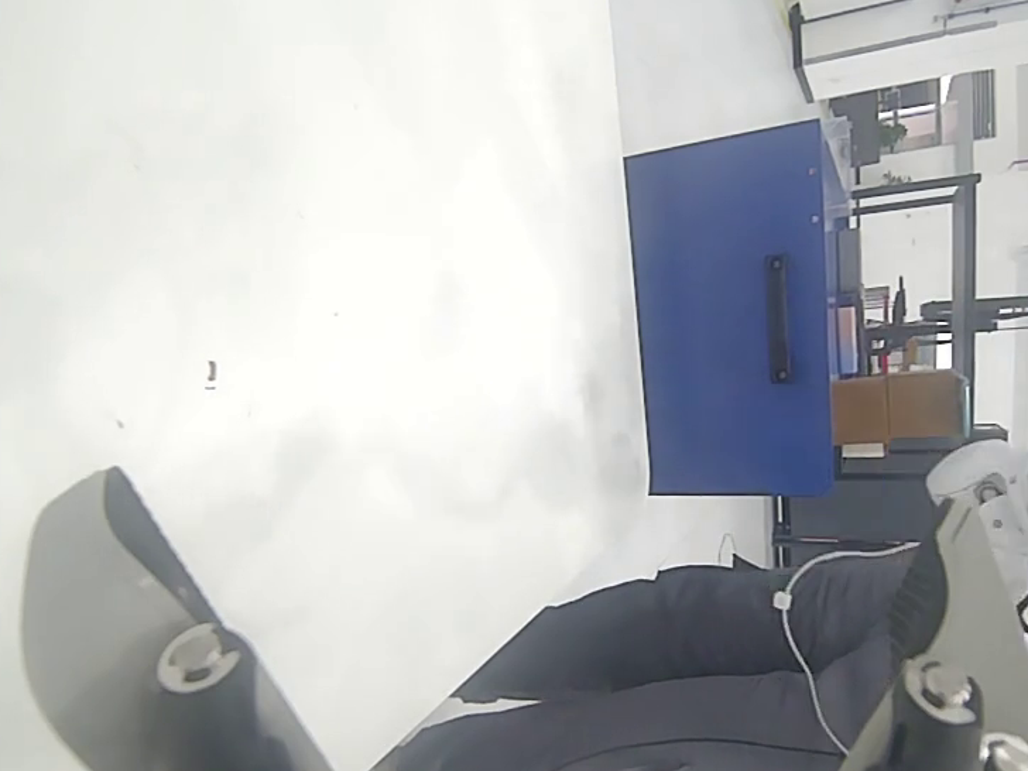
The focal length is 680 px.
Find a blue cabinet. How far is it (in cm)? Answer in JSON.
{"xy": [732, 307], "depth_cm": 73.6}
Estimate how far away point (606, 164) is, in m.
0.659
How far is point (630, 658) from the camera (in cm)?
104.2
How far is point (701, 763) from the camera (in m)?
0.838
